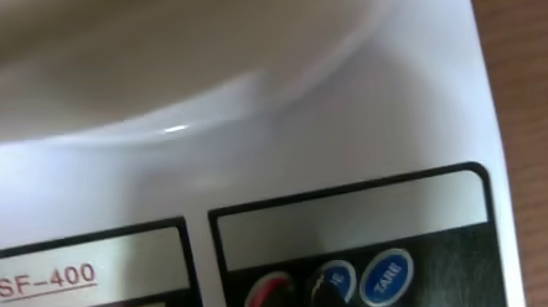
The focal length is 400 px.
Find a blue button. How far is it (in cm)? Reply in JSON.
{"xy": [386, 280], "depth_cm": 9.7}
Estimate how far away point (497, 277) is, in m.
0.099
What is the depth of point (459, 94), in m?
0.097
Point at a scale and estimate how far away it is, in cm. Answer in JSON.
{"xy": [97, 255], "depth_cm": 9.4}
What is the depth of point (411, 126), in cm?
9.6
